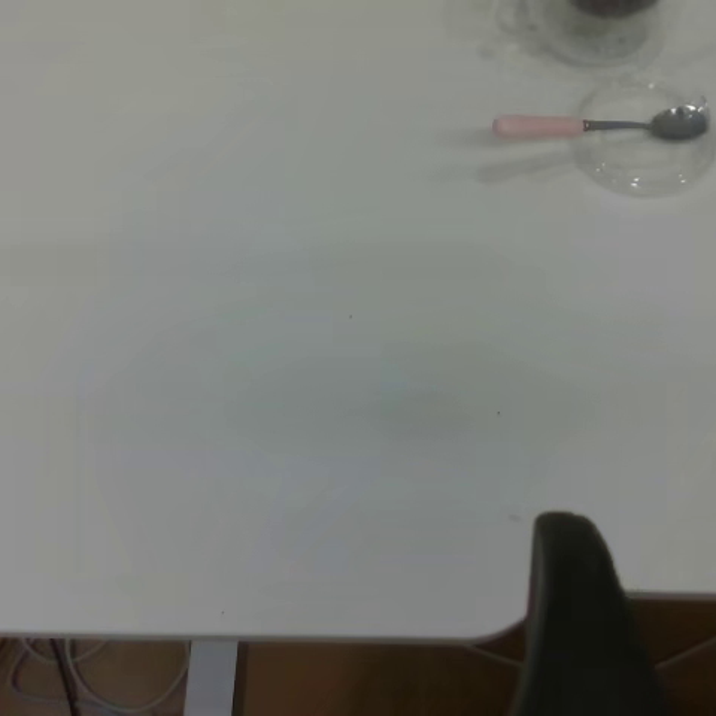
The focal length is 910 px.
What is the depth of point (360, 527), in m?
0.470
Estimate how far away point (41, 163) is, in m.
0.568
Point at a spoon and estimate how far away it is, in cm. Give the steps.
Pixel: (683, 123)
Opposite edges: (496, 134), (709, 119)
Size in the image = √((709 - 496)² + (134 - 119)²) = 214 px
Actual size ≈ 13.1 cm
Distance from the camera = focal length · actual size / size in the image = 910 · 13.1 / 214 = 55.7 cm
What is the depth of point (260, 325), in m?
0.519
